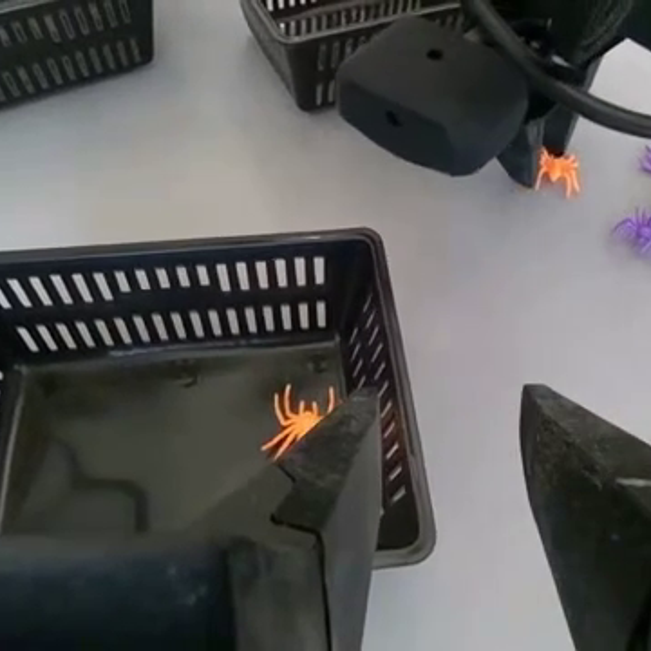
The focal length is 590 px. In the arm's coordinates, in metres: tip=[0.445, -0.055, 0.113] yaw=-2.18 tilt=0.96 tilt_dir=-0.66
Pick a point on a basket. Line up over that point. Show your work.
Basket: pixel (396, 474)
Going straight down, the gripper lands at: (414, 513)
Gap right in the image ≈ -0.004 m
Gap up in the image ≈ 0.016 m
Image right, in the arm's axes = (cos(yaw), sin(yaw)) = (cos(-2.18), sin(-2.18)) = (-0.572, -0.820)
Image up, in the arm's axes = (-sin(yaw), cos(yaw)) = (0.820, -0.572)
Move = gap right × image right + gap up × image up = -0.004 × (-0.572, -0.820) + 0.016 × (0.820, -0.572) = (0.015, -0.006) m
New position = tip + move = (0.445, -0.055) + (0.015, -0.006) = (0.460, -0.061) m
Length of the move = √(0.015² + (-0.006)²) = 0.016 m
Lined up already (within 0.02 m)? 0.016 < 0.02, so yes
